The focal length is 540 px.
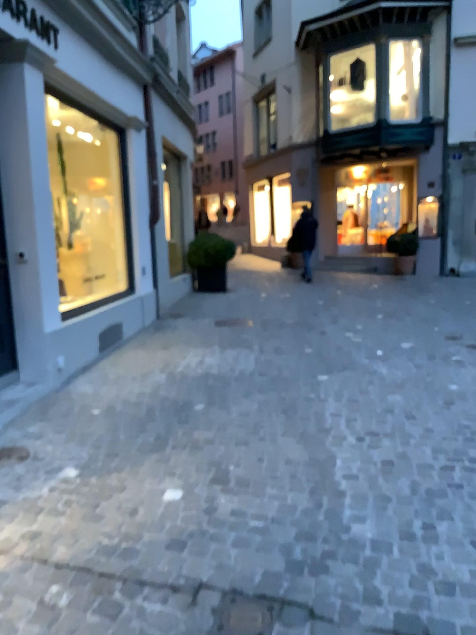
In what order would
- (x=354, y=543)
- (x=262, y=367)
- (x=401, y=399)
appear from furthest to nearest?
1. (x=262, y=367)
2. (x=401, y=399)
3. (x=354, y=543)

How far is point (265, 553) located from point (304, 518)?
1.03 ft

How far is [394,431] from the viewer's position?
3.35m

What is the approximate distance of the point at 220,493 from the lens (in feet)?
8.57

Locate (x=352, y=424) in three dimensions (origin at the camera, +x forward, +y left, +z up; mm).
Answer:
(3486, -749, -739)

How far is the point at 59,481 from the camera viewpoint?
108 inches

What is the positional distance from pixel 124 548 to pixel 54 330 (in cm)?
257

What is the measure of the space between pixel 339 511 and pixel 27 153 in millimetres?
3418

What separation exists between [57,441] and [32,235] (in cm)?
177

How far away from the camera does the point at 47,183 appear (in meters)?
4.31

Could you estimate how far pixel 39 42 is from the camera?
13.4ft

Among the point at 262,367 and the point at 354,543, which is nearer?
the point at 354,543

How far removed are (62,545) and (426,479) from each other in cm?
178

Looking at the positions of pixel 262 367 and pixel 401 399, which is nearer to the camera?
pixel 401 399

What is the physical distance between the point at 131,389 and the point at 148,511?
184cm

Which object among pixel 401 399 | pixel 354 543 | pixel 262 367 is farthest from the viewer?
pixel 262 367

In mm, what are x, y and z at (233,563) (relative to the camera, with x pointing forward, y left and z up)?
(2086, 15, -983)

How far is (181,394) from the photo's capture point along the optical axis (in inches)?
161

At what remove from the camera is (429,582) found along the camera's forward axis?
1.97 meters

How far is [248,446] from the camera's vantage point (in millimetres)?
3154

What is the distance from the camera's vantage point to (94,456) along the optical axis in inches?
119

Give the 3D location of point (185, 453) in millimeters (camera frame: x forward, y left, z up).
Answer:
(3053, 291, -817)
